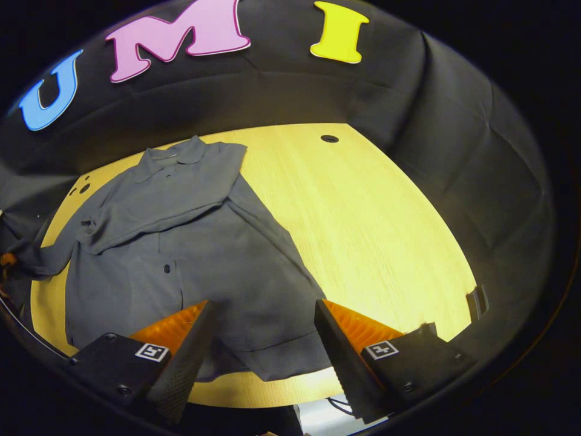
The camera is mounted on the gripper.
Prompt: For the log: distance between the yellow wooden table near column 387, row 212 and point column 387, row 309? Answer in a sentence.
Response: The distance of the yellow wooden table near column 387, row 212 from point column 387, row 309 is about 20 cm.

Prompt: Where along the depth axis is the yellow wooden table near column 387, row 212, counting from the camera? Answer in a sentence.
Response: Measured from the camera, the yellow wooden table near column 387, row 212 is 34 cm away.

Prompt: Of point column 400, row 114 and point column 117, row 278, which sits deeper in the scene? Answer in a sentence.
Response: Between point column 400, row 114 and point column 117, row 278, the more distant from the lens is point column 400, row 114.

